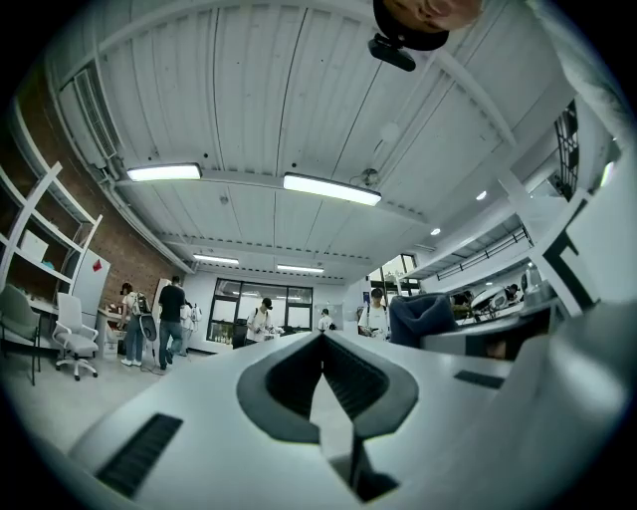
Would you say the point at (323, 226) lies more than 100 cm from where the camera is? (Y/N)
Answer:
Y.
Give the depth of the point at (403, 193) relative to the camera. (in centimeters) A rough figure will do.
Answer:
208
Does the point at (435, 153) appear closer to the camera than the point at (370, 118) in this picture? (Y/N)
Answer:
N.
How far do you reckon the point at (323, 226) is from the point at (403, 193)? (in centimeters) A rough figure will do.
Answer:
152
